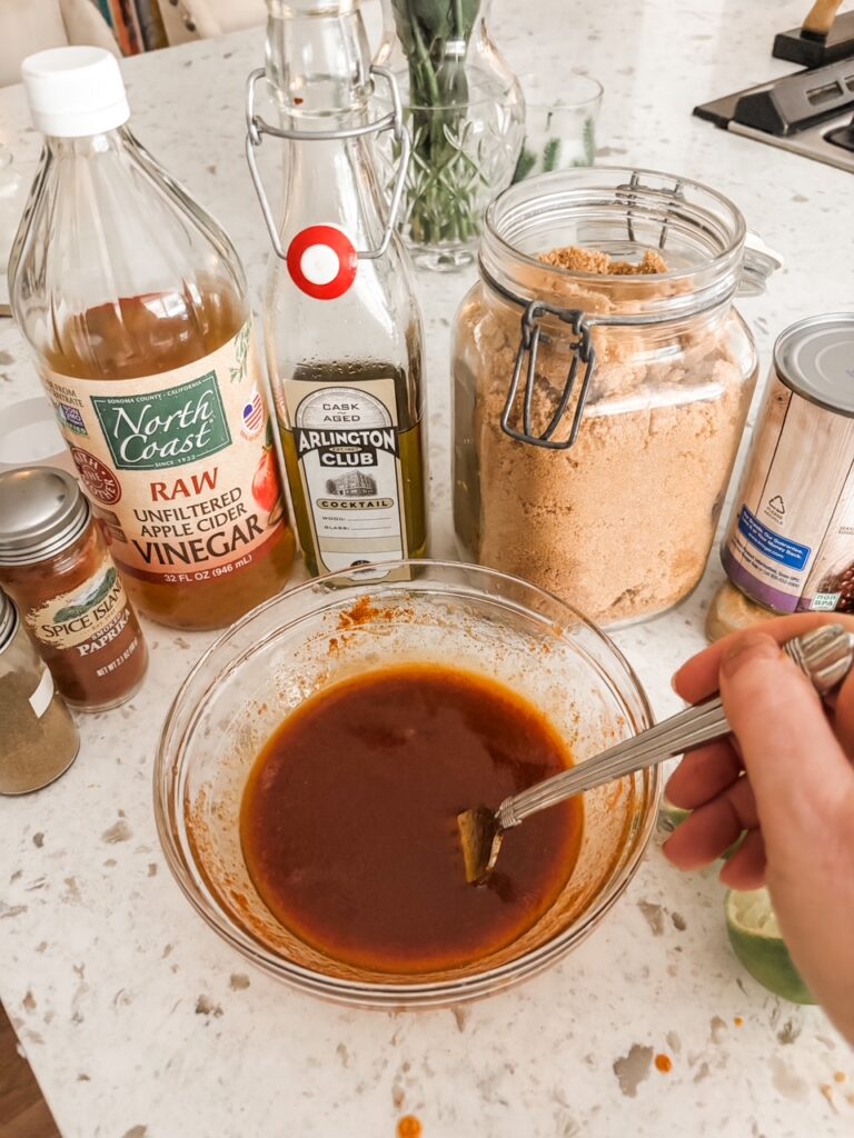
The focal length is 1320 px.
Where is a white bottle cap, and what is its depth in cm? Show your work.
Position in the image: (75, 91)
Endpoints: (21, 77), (129, 107)
Apparent span = √((129 - 21)² + (107 - 77)²) = 112 px
Real span ≈ 3.6 cm
Depth = focal length × real span / apparent span = 1320 × 3.6 / 112 = 42.4 cm
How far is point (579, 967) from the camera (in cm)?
46.3
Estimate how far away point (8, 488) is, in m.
0.48
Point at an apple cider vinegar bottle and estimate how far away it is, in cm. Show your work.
Position in the image: (147, 358)
Endpoints: (56, 52), (229, 621)
Apparent span = √((229 - 56)² + (621 - 52)²) = 595 px
Real span ≈ 22.2 cm
Depth = focal length × real span / apparent span = 1320 × 22.2 / 595 = 49.3 cm
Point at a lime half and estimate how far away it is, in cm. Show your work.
Position in the image: (763, 945)
Endpoints: (731, 889), (795, 1002)
Apparent span = √((795 - 731)² + (1002 - 889)²) = 130 px
Real span ≈ 4.4 cm
Depth = focal length × real span / apparent span = 1320 × 4.4 / 130 = 44.7 cm
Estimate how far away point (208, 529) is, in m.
0.52
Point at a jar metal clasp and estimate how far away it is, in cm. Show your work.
Position in the image: (529, 380)
Endpoints: (538, 445), (560, 309)
Apparent span = √((560 - 538)² + (445 - 309)²) = 138 px
Real span ≈ 4.8 cm
Depth = focal length × real span / apparent span = 1320 × 4.8 / 138 = 45.9 cm
